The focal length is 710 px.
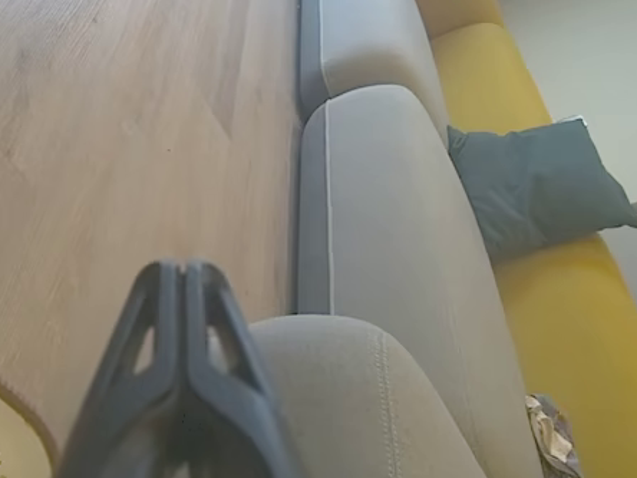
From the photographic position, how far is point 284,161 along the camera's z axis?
173.1 cm

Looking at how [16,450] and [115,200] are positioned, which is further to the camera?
[115,200]

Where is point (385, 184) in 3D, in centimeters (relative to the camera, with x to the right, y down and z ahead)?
(13.7, -11.7, 155.3)

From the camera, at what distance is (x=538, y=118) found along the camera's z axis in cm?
238.0

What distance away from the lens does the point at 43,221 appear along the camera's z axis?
2.585 ft

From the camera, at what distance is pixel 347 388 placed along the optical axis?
70.4 cm

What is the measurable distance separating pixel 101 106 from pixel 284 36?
48.19 inches

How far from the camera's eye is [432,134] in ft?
5.853

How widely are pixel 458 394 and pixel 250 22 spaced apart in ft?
3.677

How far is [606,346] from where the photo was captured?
5.745 feet

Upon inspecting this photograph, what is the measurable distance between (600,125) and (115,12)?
205.4cm

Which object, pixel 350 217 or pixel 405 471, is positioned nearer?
pixel 405 471

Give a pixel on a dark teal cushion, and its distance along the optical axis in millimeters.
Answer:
[535, 184], 2004 millimeters

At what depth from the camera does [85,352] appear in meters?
0.794

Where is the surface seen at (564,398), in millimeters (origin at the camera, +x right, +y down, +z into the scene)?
(534, 351, 1691)

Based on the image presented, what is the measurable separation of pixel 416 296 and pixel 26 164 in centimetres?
75.7

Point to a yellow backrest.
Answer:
[580,333]

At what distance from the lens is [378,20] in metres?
2.048

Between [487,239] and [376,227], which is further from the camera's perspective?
[487,239]
